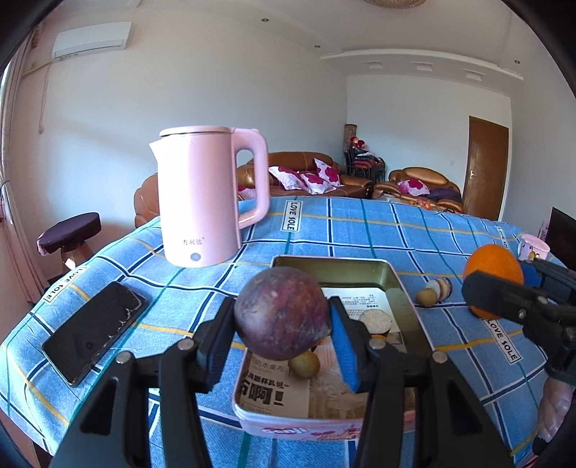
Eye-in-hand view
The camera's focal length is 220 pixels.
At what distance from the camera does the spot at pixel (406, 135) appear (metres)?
Estimated at 3.38 m.
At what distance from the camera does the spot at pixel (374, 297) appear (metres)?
Estimated at 0.26 m.
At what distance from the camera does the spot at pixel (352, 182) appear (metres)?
Estimated at 3.32 m.
